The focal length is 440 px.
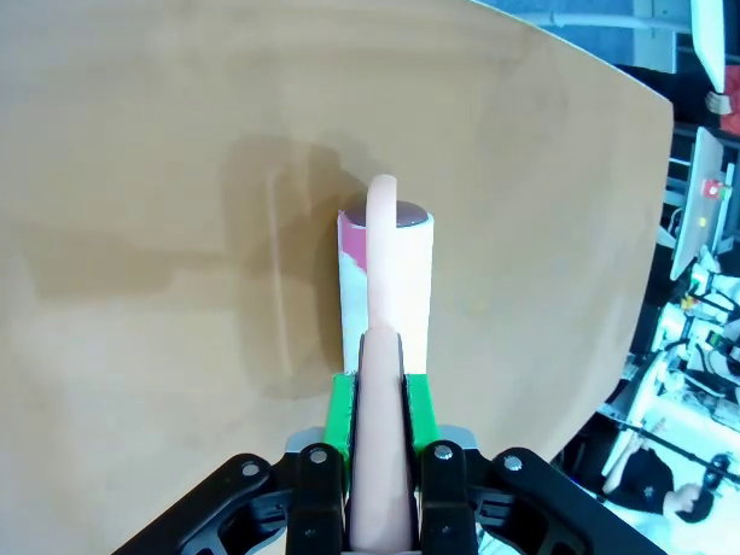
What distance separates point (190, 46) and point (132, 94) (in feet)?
0.09

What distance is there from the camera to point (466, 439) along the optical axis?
0.12 metres

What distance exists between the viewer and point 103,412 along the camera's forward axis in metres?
0.16

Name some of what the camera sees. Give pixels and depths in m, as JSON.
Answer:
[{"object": "lint roller", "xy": [395, 284], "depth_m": 0.157}, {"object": "table", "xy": [137, 229], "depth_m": 0.149}]

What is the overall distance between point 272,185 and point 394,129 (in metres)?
0.07

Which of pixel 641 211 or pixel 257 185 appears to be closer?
pixel 257 185

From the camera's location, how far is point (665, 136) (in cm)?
60.4

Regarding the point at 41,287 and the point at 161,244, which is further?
the point at 161,244

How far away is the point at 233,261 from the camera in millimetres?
181

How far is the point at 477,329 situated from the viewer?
33.0cm

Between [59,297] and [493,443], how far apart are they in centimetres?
41.8

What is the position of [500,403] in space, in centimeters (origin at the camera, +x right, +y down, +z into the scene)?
(12.8, 12.4, 40.5)

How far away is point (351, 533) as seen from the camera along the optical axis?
92mm

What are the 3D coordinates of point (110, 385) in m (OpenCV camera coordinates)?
(-0.108, 0.044, 0.157)

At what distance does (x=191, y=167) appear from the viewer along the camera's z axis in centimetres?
15.6

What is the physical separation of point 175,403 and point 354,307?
9.4 centimetres

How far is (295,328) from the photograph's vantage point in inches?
8.42

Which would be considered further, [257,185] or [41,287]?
[257,185]
